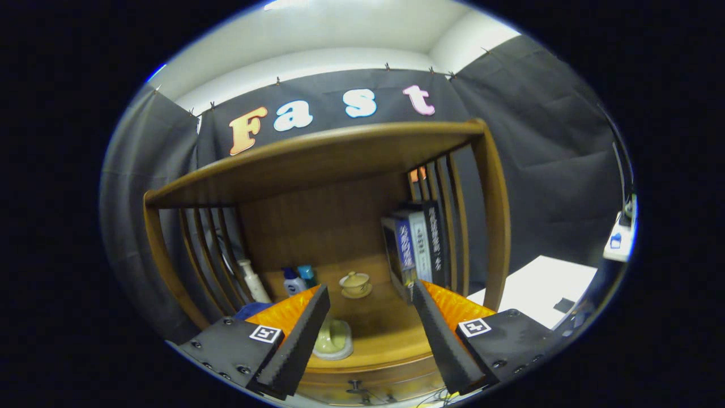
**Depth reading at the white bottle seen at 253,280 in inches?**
16.4 in

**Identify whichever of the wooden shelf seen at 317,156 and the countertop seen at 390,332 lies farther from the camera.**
the countertop

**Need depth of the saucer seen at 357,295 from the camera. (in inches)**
18.2 in

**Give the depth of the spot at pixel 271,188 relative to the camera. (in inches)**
14.9 in

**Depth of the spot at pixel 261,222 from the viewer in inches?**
20.0 in

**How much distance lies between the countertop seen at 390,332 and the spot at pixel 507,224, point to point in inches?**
12.5 in

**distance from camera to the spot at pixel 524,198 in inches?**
32.8 in

